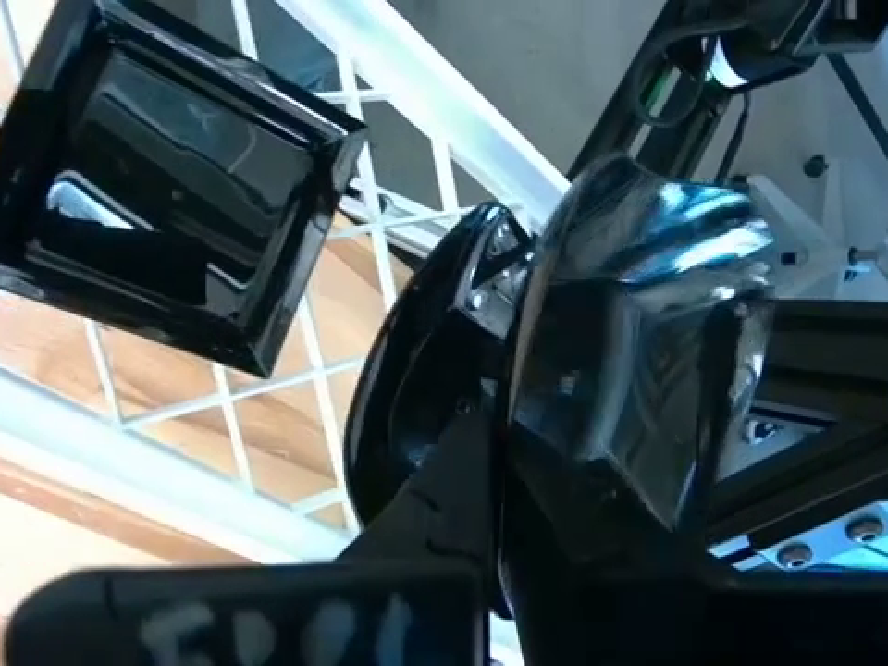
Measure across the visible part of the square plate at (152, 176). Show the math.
Real size ≈ 6.3 cm
Edge pixels: (101, 322), (218, 40)
Size in pixels = √((218 - 101)² + (322 - 40)²) = 305 px
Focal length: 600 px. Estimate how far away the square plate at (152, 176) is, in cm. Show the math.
Depth = focal length · real size / size in pixels = 600 · 6.3 / 305 = 12.4 cm
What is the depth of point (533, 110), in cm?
123.7
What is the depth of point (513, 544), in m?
0.089
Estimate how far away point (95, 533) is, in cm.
26.3
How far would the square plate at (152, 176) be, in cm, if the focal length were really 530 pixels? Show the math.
Depth = focal length · real size / size in pixels = 530 · 6.3 / 305 = 10.9 cm
